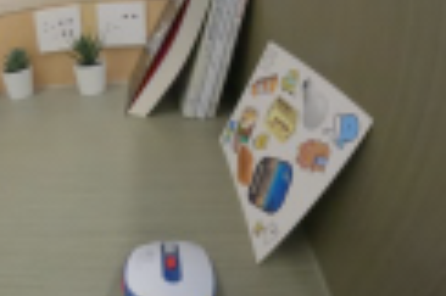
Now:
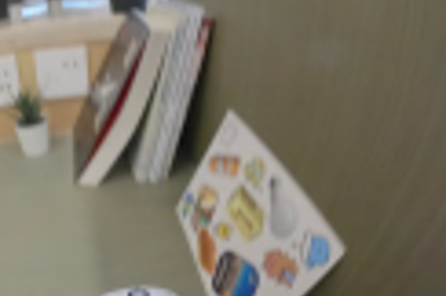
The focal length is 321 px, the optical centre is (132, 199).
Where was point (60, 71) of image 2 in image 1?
[120, 21]
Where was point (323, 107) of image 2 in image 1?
[338, 1]
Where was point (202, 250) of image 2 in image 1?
[241, 166]
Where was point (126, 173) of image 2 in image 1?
[174, 109]
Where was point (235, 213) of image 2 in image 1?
[272, 122]
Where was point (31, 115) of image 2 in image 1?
[89, 56]
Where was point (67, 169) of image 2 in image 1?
[119, 104]
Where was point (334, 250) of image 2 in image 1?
[363, 122]
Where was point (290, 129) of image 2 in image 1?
[317, 33]
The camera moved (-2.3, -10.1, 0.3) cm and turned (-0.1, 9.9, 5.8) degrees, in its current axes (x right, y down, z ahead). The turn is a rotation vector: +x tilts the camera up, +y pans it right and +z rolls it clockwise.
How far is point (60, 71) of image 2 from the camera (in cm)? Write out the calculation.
Match in image 1: (120, 21)
Lens distortion: too large to triangulate
Estimated depth ≈ 50.4 cm
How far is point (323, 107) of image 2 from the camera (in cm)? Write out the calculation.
Match in image 1: (338, 1)
Lens distortion: too large to triangulate
Estimated depth ≈ 18.6 cm
